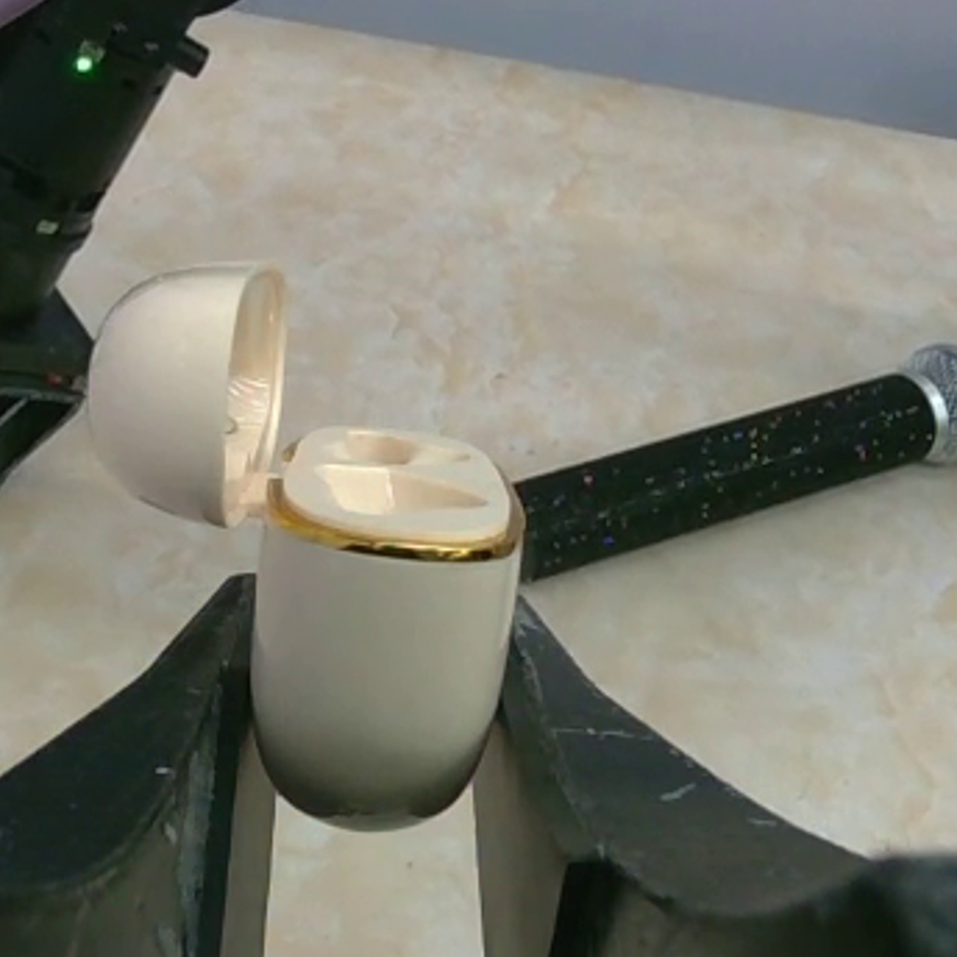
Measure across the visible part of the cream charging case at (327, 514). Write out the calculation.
Actual span ≈ 5.3 cm
Edge pixels: (195, 268), (469, 777)
Span in pixels = sqrt((469 - 195)^2 + (777 - 268)^2) = 578 px
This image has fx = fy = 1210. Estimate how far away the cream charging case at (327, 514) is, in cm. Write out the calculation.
Distance = focal length * actual span / span in pixels = 1210 * 5.3 / 578 = 11.1 cm
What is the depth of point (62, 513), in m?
0.495
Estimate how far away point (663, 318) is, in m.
0.597
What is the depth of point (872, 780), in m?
0.412
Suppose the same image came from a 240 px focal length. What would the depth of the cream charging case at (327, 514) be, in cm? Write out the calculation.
Distance = focal length * actual span / span in pixels = 240 * 5.3 / 578 = 2.2 cm
